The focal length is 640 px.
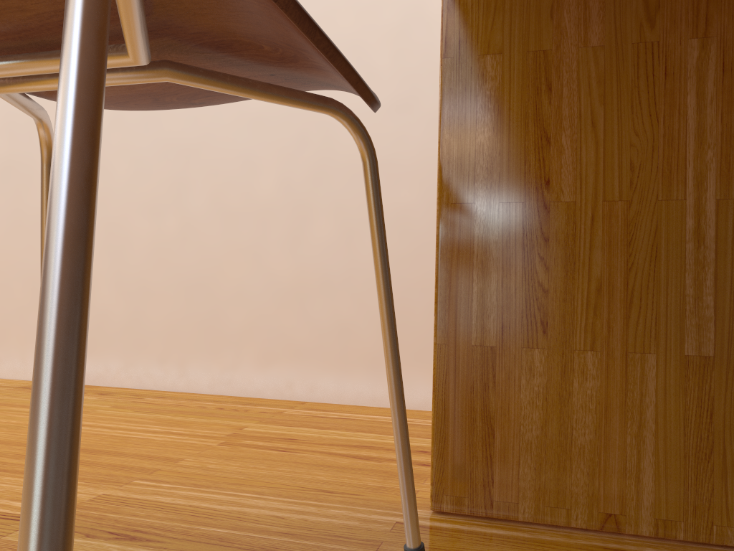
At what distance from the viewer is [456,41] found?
65 centimetres

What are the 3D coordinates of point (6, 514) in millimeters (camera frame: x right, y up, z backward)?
(-343, -227, -603)

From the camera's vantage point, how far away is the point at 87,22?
0.18 meters

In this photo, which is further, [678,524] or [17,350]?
[17,350]

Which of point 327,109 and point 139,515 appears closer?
point 327,109

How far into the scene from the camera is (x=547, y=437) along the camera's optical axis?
0.61m

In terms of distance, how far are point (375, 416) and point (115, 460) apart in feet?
1.59

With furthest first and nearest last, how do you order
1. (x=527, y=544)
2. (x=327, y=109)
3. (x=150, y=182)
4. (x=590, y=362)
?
(x=150, y=182)
(x=590, y=362)
(x=527, y=544)
(x=327, y=109)

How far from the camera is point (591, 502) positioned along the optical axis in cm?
60

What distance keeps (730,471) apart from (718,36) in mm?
395

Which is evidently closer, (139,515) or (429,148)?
(139,515)

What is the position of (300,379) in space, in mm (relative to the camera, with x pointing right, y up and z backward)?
(-136, -214, -1302)

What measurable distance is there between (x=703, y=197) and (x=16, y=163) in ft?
4.92

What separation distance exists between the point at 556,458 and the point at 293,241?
32.4 inches

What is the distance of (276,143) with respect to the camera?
1.34m

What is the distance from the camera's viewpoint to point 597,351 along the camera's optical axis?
602mm

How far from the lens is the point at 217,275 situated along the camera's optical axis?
53.7 inches

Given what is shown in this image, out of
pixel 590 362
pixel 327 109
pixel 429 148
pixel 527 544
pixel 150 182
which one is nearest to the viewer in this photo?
pixel 327 109

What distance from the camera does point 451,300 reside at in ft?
2.11

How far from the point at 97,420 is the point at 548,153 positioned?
2.75 ft

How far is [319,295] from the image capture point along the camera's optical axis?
1299 millimetres

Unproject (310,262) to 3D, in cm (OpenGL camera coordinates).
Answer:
(-12, 3, -131)

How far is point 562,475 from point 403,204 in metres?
0.74
